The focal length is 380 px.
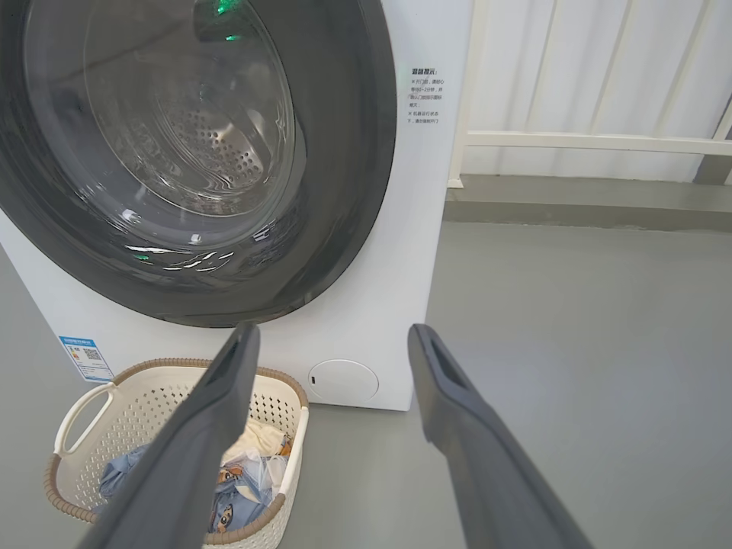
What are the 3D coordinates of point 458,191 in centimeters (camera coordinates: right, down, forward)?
(27.5, -25.1, 117.8)

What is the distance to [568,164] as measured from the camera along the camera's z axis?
1.27 meters

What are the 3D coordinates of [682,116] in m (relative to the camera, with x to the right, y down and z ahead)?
(0.893, -0.447, 1.127)

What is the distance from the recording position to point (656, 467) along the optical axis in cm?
55.5

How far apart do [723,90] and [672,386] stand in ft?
3.06

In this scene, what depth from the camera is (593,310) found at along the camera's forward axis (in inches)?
33.03

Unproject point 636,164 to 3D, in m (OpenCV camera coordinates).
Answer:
(0.842, -0.346, 1.256)

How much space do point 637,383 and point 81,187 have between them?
34.79 inches

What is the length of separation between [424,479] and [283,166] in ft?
1.47

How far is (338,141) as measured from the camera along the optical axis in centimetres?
31.7

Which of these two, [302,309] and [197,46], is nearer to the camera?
[197,46]

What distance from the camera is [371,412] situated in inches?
23.83

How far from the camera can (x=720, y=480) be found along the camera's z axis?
21.27 inches

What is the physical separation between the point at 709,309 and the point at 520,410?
0.55 m

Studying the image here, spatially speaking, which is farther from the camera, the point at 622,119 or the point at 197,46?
the point at 622,119

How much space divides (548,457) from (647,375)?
0.28 metres

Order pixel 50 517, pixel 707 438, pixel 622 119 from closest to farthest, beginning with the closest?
pixel 50 517 < pixel 707 438 < pixel 622 119

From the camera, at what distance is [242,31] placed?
1.040 ft

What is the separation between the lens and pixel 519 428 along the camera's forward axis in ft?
1.96

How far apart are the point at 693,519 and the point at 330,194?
60.6 cm

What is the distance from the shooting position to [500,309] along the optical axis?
33.00 inches

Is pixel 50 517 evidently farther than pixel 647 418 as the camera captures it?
No

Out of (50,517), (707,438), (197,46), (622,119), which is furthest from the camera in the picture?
(622,119)
